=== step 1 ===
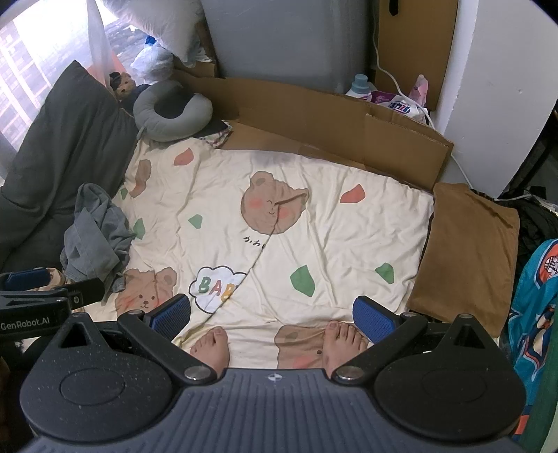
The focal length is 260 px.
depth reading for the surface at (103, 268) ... 60.8 cm
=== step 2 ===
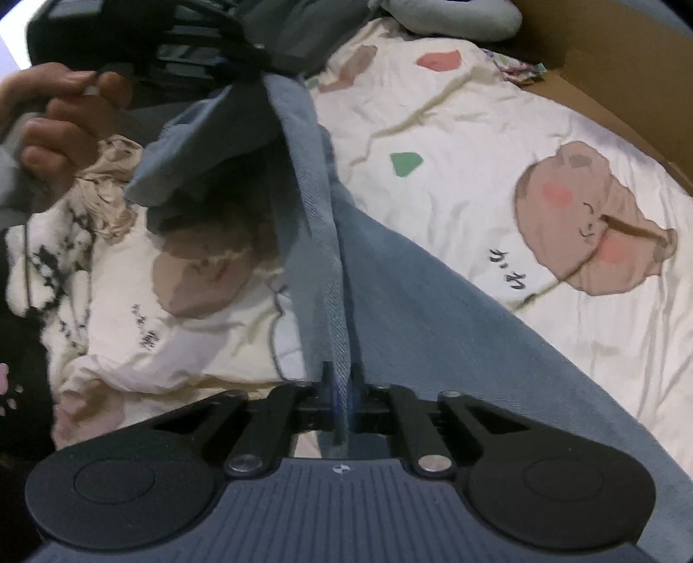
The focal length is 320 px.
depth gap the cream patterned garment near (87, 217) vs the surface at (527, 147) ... 15.4 cm
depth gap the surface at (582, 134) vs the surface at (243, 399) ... 21.6 cm
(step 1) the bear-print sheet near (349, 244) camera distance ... 63.5 cm
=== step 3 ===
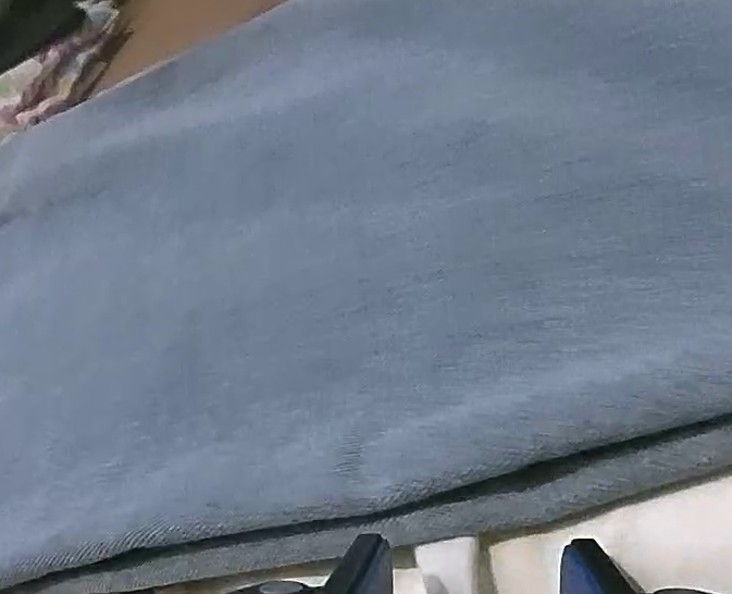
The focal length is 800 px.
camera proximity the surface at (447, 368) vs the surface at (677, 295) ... the surface at (677, 295)
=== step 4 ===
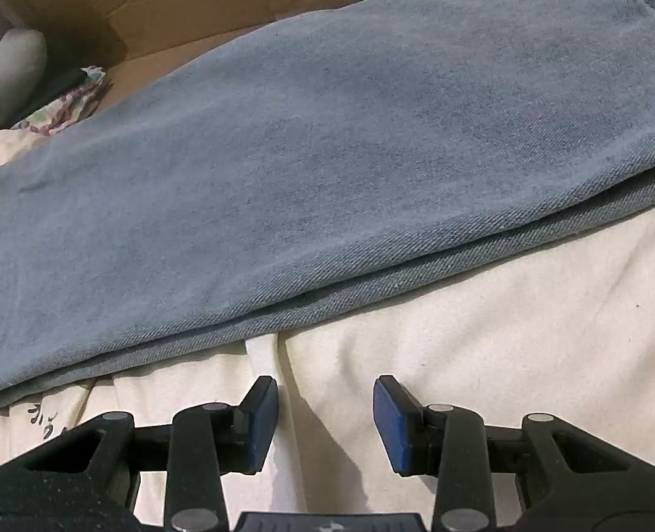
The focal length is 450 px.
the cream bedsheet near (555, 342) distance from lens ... 15.4 cm
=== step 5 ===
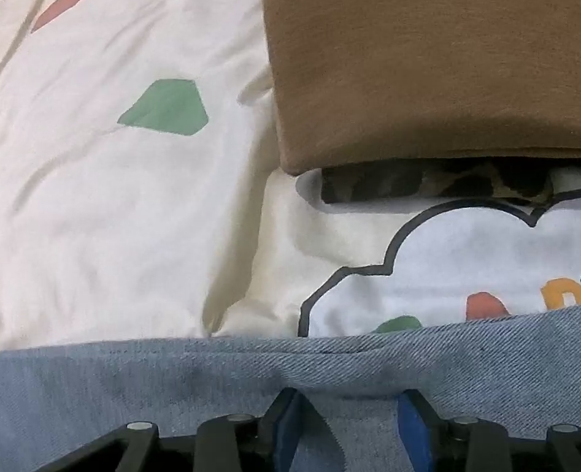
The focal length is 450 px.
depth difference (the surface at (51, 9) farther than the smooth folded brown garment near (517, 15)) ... 20.6 cm
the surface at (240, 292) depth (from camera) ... 17.4 cm
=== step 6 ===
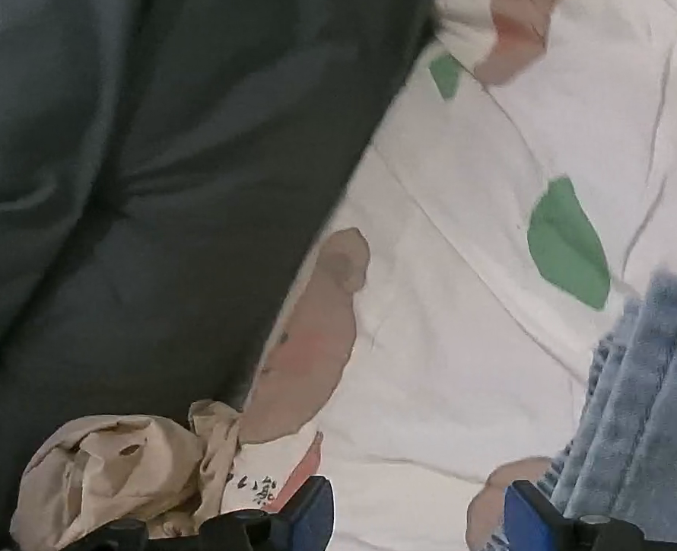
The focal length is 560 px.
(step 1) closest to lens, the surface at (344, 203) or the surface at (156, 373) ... the surface at (156, 373)
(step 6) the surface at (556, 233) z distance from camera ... 31.6 cm
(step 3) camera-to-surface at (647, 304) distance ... 18.2 cm
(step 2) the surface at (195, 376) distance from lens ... 28.2 cm
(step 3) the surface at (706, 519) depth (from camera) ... 16.5 cm
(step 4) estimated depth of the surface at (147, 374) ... 23.9 cm
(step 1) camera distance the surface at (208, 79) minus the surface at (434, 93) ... 11.4 cm
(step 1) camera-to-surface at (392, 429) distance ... 3.6 cm
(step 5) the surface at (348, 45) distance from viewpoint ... 15.2 cm
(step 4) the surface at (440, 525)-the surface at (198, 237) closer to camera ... the surface at (440, 525)
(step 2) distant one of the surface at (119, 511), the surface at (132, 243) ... the surface at (132, 243)
